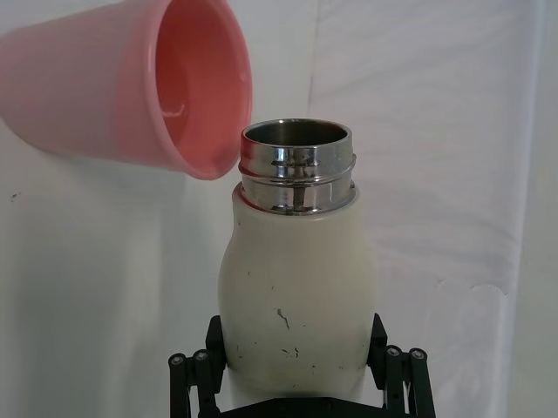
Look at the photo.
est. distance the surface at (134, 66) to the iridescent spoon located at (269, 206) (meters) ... Can't see any iridescent spoon.
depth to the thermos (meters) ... 0.122
